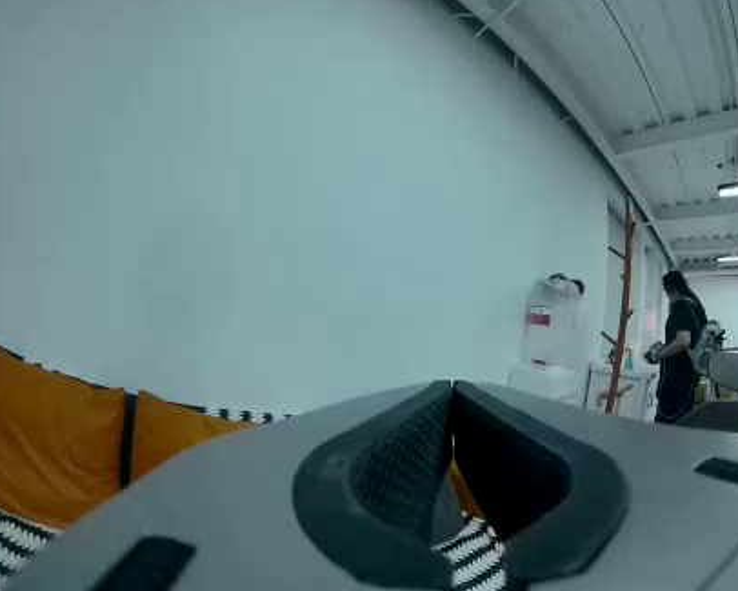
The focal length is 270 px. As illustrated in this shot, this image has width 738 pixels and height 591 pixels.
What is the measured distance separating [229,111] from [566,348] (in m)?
1.78

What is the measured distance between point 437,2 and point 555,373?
2192 mm

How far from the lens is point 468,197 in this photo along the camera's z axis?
118.5 centimetres

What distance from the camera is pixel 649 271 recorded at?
2659 millimetres

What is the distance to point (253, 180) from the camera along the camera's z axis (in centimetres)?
84.8

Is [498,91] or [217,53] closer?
[217,53]

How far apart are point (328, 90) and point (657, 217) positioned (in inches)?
170.13

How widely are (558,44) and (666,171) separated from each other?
6.978ft

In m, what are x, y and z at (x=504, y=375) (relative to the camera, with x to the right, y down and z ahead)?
(0.699, 0.455, 1.356)

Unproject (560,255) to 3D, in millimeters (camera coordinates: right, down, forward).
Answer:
(1280, -238, 1545)

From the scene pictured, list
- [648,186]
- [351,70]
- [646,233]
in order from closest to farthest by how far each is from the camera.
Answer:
1. [351,70]
2. [648,186]
3. [646,233]

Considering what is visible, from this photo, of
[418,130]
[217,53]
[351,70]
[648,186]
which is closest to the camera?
[217,53]

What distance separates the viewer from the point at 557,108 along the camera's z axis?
1.50 m

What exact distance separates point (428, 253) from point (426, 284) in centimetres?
13.0

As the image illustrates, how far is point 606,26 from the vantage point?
77.3 cm

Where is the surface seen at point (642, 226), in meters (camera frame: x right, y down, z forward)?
(3.723, -0.831, 2.512)

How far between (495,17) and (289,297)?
183.8 cm

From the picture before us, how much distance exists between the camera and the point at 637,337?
8.259 ft

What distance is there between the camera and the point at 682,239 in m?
2.48

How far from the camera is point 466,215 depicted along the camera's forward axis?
1.19 meters

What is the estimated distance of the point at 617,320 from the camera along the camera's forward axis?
82.12 inches

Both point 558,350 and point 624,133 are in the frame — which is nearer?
point 558,350

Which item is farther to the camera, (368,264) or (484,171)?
(484,171)
